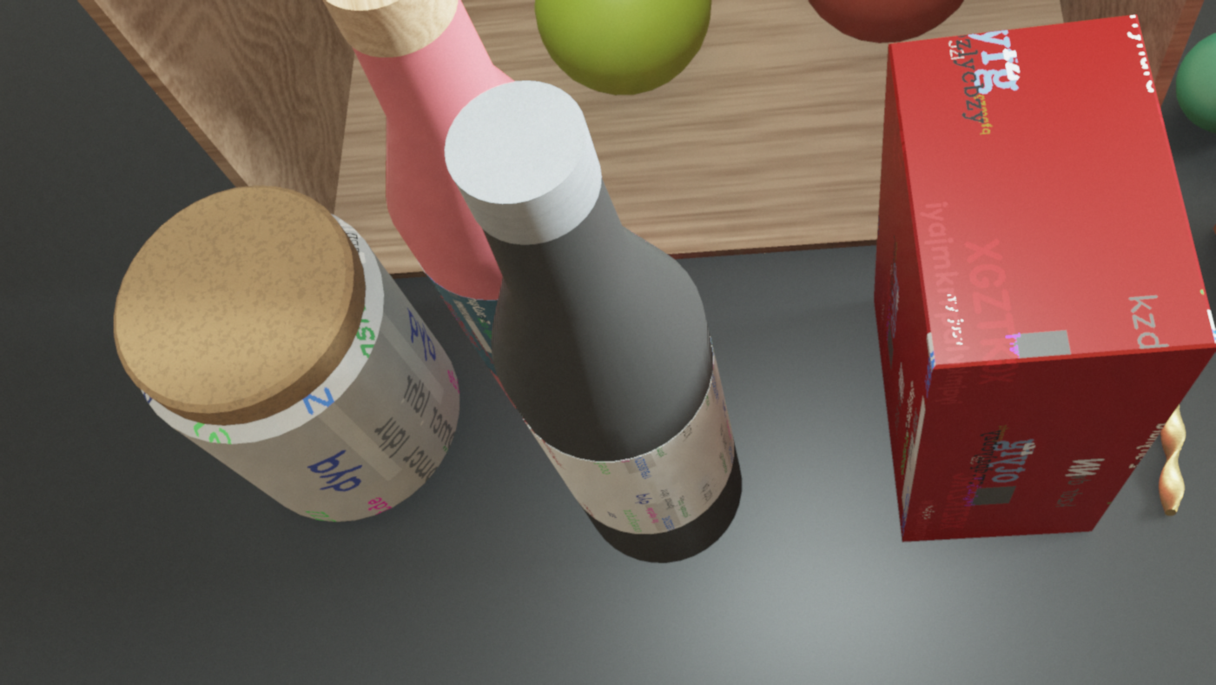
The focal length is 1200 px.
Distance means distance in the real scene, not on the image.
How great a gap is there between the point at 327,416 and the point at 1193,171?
34.2 centimetres

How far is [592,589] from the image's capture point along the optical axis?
0.44m

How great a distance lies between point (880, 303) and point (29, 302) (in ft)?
1.23

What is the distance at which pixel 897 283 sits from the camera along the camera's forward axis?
1.184 feet

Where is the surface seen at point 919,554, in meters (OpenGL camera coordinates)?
(0.111, -0.075, -0.427)

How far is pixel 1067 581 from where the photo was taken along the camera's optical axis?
414 mm

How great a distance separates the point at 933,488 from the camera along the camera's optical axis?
1.222 ft

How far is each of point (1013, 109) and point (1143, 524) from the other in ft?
0.59

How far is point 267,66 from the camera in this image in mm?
468

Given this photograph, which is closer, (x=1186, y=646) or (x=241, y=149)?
(x=1186, y=646)

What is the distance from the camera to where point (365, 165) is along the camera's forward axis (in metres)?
0.54

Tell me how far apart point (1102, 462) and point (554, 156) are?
7.98 inches

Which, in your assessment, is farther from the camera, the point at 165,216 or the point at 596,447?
the point at 165,216

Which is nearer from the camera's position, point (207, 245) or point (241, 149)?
point (207, 245)

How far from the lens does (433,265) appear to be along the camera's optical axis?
0.36 meters

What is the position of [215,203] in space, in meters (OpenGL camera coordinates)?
(-0.131, 0.046, -0.401)

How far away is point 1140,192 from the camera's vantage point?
11.70 inches
